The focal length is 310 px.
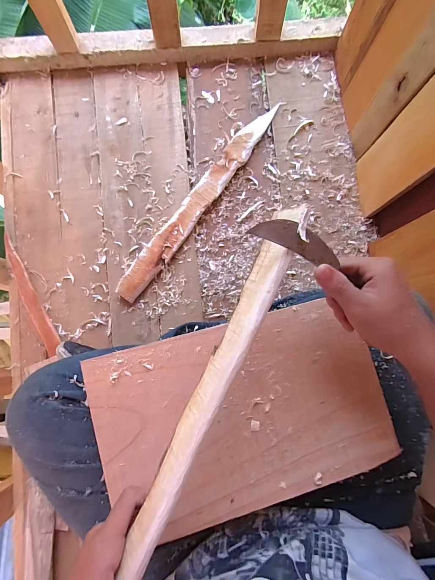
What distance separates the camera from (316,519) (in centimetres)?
36.3

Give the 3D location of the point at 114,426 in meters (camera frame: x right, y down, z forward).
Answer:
(-0.113, 0.149, 0.332)

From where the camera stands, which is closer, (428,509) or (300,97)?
(428,509)

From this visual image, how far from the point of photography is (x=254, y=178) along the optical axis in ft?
2.04

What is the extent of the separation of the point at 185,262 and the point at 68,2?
120.0cm

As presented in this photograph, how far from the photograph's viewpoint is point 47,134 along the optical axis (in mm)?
626

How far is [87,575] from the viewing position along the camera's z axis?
0.23m

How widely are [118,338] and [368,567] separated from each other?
1.564ft

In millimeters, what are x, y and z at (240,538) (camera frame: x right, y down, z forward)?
(26, 289, 355)

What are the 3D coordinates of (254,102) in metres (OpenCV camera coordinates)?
(0.077, -0.395, 0.643)

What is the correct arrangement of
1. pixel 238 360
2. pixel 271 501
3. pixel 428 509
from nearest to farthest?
pixel 238 360, pixel 271 501, pixel 428 509

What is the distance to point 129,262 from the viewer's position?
1.961 ft

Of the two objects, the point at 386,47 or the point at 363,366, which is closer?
the point at 363,366

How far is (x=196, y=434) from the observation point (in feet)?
0.81

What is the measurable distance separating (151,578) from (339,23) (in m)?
1.00

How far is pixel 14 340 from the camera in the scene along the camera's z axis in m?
0.58

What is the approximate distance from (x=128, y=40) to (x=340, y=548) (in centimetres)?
88.0

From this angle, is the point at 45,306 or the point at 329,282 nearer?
the point at 329,282

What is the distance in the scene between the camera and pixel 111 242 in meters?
0.60

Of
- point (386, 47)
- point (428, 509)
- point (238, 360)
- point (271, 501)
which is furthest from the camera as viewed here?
point (428, 509)

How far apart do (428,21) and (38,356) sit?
0.79 metres

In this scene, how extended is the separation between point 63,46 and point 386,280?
72.3cm

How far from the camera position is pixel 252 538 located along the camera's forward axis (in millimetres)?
355
